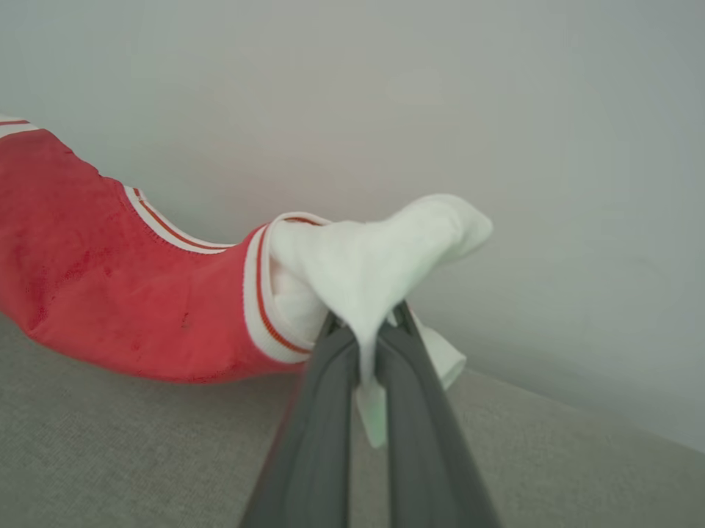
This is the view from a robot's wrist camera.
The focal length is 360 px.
When the spot at <105, 130> and the spot at <700, 507> are compared by distance to the camera, the closer is the spot at <700, 507>.
In camera coordinates, the spot at <324, 43> has a depth of 300 mm.
The depth of the spot at <514, 458> is 251 mm.
